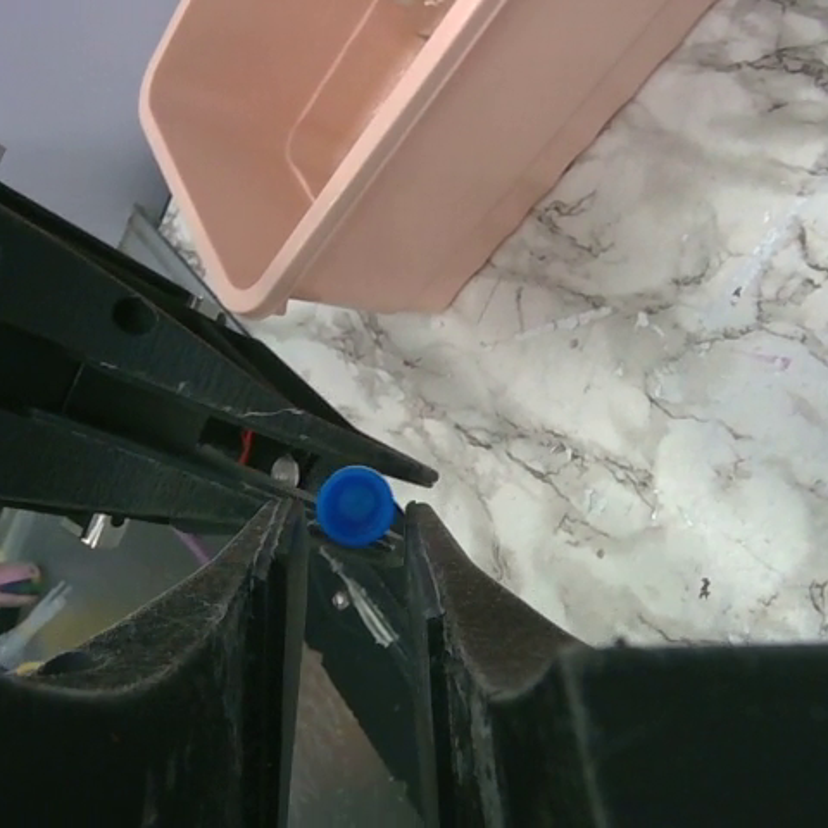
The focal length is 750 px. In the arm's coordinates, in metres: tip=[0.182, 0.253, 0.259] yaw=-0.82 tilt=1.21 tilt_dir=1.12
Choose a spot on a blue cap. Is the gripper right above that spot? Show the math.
Blue cap: pixel (352, 501)
Where the gripper would land: (763, 534)
Gap right in the picture ≈ 0.018 m (measured parallel to the ground, though from here the point appears left of the landing spot)
Gap up in the picture ≈ 0.001 m
Picture right, in the arm's axes = (cos(yaw), sin(yaw)) = (cos(-0.82), sin(-0.82)) = (0.682, -0.731)
Picture up, in the arm's axes = (-sin(yaw), cos(yaw)) = (0.731, 0.682)
Move = gap right × picture right + gap up × picture up = 0.018 × (0.682, -0.731) + 0.001 × (0.731, 0.682) = (0.013, -0.012) m
Goal = tip + move = (0.182, 0.253) + (0.013, -0.012) = (0.195, 0.241) m
Distance to move = √(0.013² + (-0.012)²) = 0.018 m
Lined up (within 0.02 m)? 0.018 < 0.02, so yes
